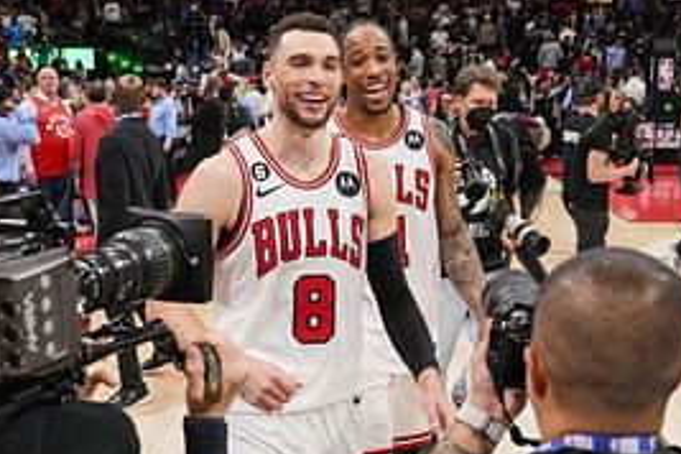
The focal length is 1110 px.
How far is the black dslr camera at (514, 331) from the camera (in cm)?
179.1
